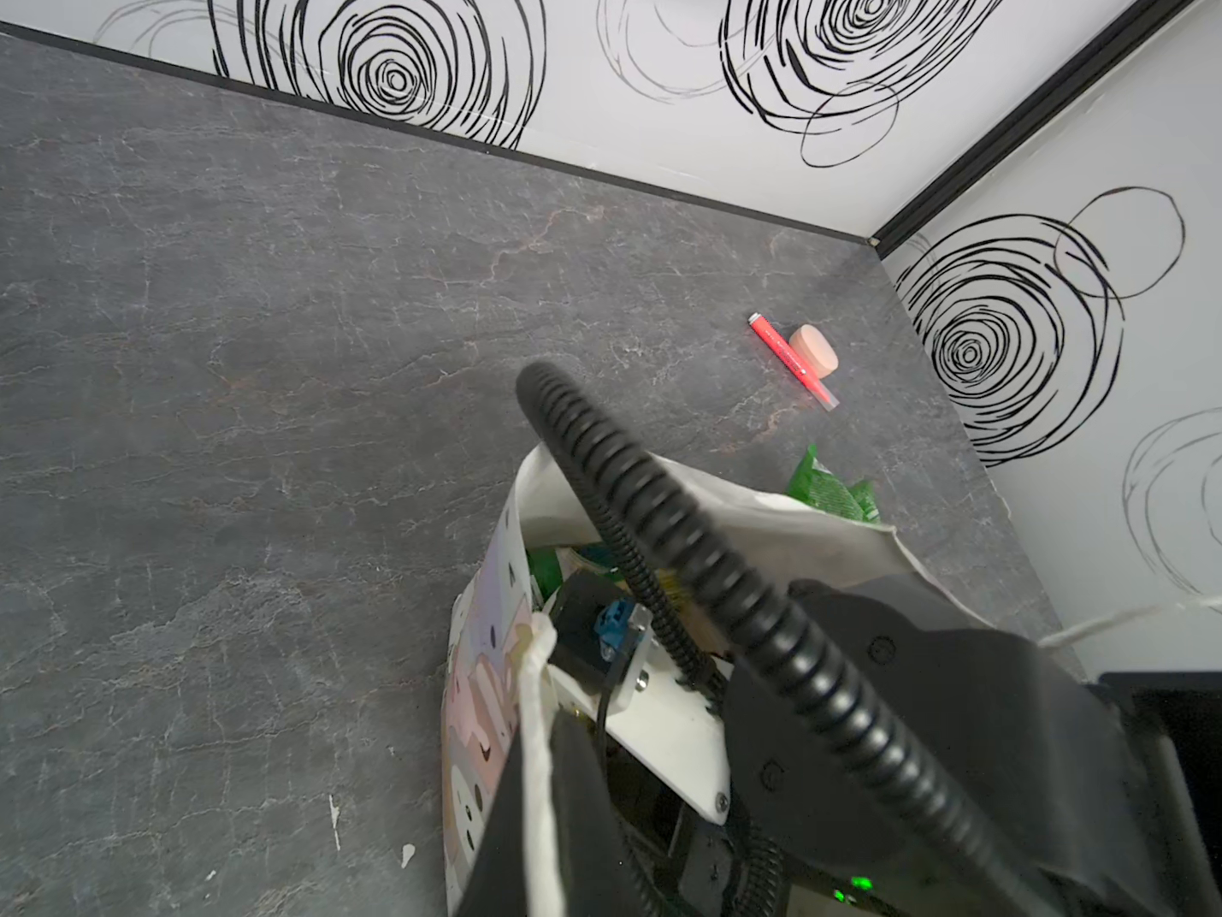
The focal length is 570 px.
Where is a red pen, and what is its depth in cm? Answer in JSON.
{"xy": [782, 348], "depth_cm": 65.3}
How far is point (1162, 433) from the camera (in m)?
0.625
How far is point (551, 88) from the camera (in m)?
0.623
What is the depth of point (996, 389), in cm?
77.3
